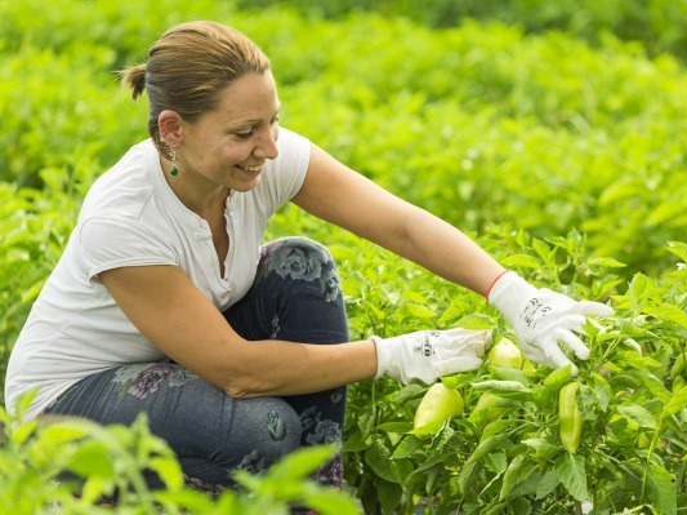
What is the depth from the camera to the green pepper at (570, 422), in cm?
459.1
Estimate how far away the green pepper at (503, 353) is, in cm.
518.8
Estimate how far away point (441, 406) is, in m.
5.02
